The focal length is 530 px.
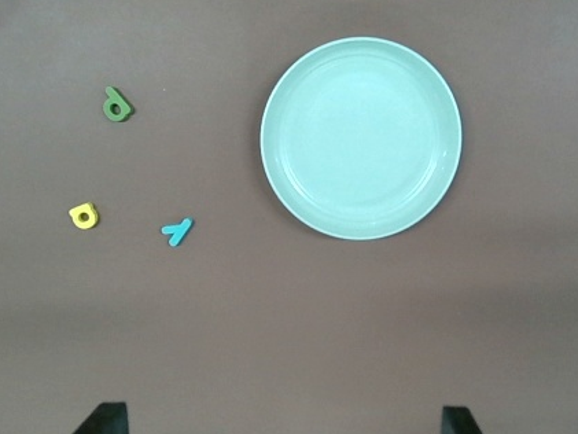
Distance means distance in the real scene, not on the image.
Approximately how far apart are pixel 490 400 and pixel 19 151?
1.920 ft

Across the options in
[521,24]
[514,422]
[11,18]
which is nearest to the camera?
[521,24]

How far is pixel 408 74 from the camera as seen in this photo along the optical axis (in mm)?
519

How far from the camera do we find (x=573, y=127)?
528mm

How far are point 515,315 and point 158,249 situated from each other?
0.40 m

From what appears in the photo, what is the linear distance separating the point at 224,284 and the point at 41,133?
24.6cm

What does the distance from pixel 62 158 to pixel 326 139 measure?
0.28 m

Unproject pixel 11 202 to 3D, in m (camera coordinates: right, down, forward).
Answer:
(-0.295, -0.015, 0.584)

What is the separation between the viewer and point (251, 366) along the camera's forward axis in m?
0.60

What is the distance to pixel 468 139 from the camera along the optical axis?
0.54 metres

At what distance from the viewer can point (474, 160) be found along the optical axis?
0.54 metres

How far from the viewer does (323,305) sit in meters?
0.58

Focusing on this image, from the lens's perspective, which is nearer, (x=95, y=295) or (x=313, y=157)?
(x=313, y=157)

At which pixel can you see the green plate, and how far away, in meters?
(361, 139), 0.541 meters

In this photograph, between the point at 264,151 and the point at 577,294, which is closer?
the point at 264,151

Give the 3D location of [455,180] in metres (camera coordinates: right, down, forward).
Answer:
(0.174, -0.038, 0.547)

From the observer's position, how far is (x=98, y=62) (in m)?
0.55

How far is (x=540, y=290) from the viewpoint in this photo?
565 millimetres
